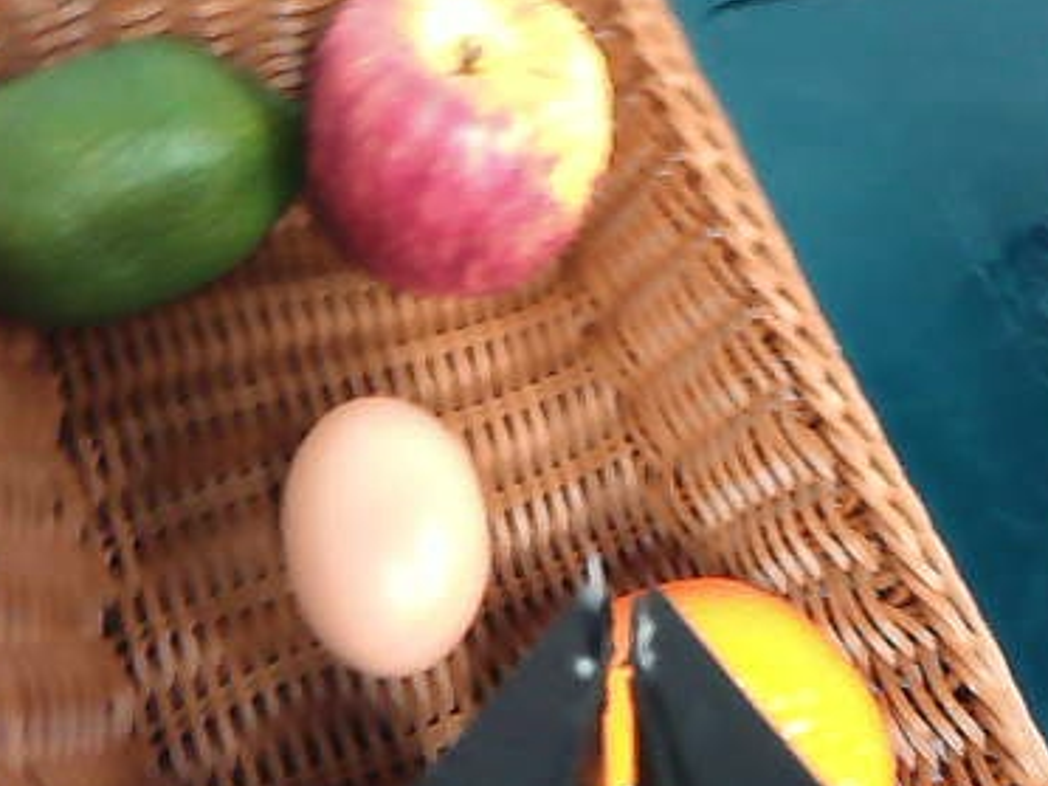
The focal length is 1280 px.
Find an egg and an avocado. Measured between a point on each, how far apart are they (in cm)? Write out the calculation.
Egg: pixel (384, 516), depth ≈ 26.5 cm
Avocado: pixel (102, 184), depth ≈ 27.0 cm
Difference across the image ≈ 9.2 cm
Depth difference = 27.0 − 26.5 = 0.5 cm
Straight-line distance = √(difference across the image² + depth difference²) = √(9.2² + 0.5²) = 9.2 cm
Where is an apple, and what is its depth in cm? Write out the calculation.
Pixel: (460, 100)
Edges: (308, 133), (609, 133)
Apparent span = 609 − 308 = 301 px
Actual span ≈ 6.8 cm
Distance from the camera = focal length × actual span ÷ apparent span = 1280 × 6.8 ÷ 301 = 28.9 cm
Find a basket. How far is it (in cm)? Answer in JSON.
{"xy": [116, 700], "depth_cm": 27.0}
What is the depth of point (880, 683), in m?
0.285
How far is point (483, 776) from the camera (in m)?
0.090
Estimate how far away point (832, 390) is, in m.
0.291
